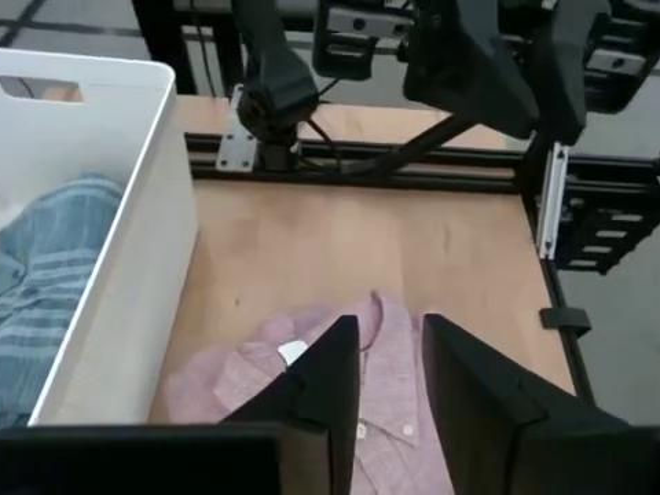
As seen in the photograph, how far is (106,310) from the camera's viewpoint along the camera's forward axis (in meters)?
0.323

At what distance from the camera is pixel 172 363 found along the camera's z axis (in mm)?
485

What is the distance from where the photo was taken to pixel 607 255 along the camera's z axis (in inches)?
29.02

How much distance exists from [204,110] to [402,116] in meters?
0.321

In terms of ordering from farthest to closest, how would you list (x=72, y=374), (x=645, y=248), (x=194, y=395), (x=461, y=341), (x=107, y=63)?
1. (x=645, y=248)
2. (x=107, y=63)
3. (x=194, y=395)
4. (x=72, y=374)
5. (x=461, y=341)

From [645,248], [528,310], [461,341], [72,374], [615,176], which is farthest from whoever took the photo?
[645,248]

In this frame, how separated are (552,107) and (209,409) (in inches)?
13.04

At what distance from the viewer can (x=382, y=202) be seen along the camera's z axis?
0.630 m

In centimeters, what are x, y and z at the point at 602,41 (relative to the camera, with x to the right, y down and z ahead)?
(15.0, -11.3, 23.8)

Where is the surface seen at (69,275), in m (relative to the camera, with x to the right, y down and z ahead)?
(-0.235, 0.025, 0.407)

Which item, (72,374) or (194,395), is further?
(194,395)

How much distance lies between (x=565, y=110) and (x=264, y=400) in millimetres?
171

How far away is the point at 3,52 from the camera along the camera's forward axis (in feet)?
1.435

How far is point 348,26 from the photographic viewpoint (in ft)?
0.741

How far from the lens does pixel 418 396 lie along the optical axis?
1.344ft

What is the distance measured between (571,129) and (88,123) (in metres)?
0.483

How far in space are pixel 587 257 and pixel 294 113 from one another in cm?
55.2

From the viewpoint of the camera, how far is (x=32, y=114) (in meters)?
0.486

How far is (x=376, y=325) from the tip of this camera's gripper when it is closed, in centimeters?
34.4

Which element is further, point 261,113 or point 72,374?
point 261,113

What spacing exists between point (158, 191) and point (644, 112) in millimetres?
2667

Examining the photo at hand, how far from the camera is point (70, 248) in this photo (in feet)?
1.389

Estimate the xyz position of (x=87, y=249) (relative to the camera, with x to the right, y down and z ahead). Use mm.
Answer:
(-226, 2, 422)

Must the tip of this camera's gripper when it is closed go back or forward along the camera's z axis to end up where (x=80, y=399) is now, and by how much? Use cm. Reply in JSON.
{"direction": "forward", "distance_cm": 18.8}

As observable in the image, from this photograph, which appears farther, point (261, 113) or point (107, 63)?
point (261, 113)

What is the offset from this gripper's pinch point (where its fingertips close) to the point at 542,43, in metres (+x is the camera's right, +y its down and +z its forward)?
(0.084, -0.115, 0.093)

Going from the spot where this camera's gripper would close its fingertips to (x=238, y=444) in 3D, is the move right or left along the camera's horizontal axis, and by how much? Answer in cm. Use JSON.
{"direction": "left", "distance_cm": 2.1}
